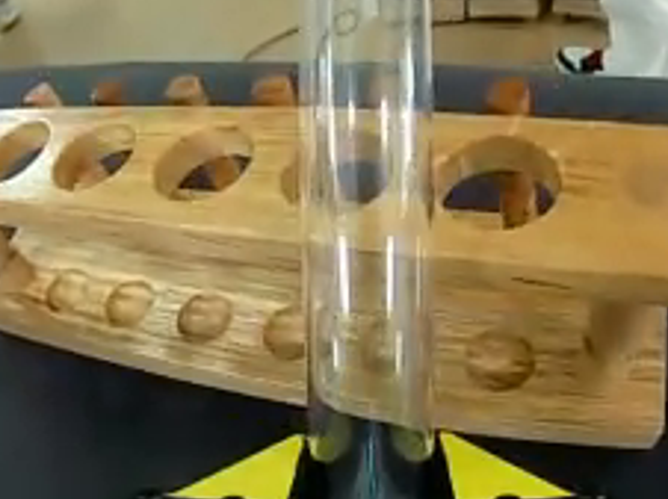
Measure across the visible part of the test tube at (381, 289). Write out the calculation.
Physical size: about 1.9 cm
Opposite edges: (304, 291), (425, 289)
Apparent size = sqrt((425 - 304)^2 + (291 - 289)^2) = 121 px
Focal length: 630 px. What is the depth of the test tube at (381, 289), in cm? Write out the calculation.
Distance from the camera = focal length * physical size / apparent size = 630 * 1.9 / 121 = 9.9 cm
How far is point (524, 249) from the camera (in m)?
0.098
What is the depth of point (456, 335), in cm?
16.6
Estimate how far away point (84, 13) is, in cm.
199.3
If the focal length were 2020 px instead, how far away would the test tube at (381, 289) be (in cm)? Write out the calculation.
Distance from the camera = focal length * physical size / apparent size = 2020 * 1.9 / 121 = 31.7 cm
